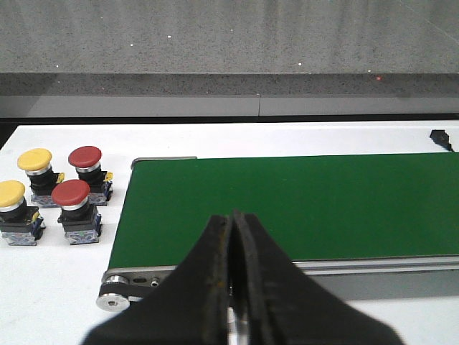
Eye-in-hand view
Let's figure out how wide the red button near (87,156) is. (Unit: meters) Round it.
0.04 meters

